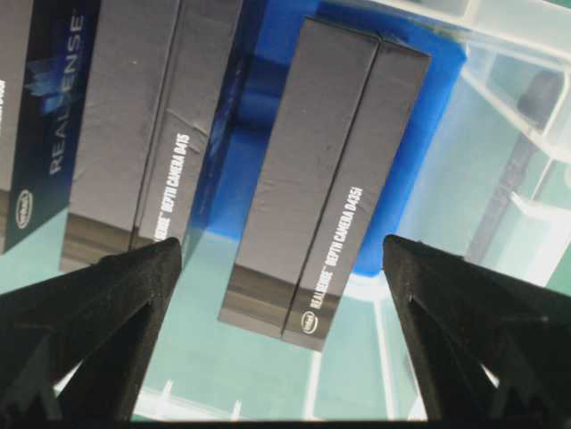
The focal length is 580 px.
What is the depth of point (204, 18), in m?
0.23
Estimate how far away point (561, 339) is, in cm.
8.6
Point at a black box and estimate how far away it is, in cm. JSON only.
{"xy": [334, 57], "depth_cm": 23.0}
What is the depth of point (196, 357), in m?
0.29
